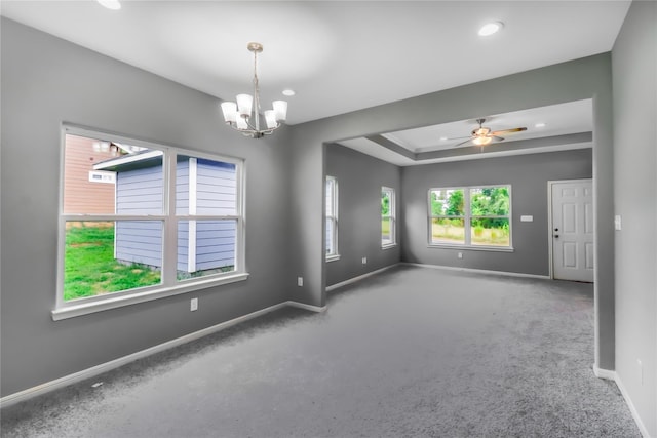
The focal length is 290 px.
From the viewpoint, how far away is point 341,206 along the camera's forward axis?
5.59 metres

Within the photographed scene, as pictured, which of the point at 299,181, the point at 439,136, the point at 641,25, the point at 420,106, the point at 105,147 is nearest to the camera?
the point at 641,25

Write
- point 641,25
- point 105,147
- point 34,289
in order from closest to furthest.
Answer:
1. point 641,25
2. point 34,289
3. point 105,147

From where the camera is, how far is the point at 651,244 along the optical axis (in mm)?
1644

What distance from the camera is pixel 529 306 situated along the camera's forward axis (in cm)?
424

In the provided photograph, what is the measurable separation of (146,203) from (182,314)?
1199 millimetres

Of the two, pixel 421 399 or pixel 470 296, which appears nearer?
pixel 421 399

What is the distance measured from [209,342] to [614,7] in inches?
169

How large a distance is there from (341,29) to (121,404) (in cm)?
312

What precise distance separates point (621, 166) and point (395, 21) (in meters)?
1.96

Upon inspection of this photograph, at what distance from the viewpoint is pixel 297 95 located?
131 inches

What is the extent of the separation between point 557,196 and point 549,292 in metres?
2.14

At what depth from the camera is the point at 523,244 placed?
245 inches

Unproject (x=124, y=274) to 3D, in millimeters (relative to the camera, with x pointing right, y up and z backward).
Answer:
(-1913, -520, -2730)

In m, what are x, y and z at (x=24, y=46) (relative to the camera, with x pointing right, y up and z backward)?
(-2.20, 1.25, -2.10)

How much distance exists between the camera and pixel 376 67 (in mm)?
2689

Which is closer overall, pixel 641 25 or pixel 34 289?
pixel 641 25

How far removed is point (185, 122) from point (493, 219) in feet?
21.2

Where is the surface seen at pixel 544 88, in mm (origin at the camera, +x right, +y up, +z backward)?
(1981, 1195, -2666)

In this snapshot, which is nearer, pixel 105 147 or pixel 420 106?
pixel 105 147

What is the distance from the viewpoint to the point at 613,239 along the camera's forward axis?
2.33 metres

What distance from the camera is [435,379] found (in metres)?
2.36

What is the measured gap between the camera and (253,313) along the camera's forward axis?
3.81m
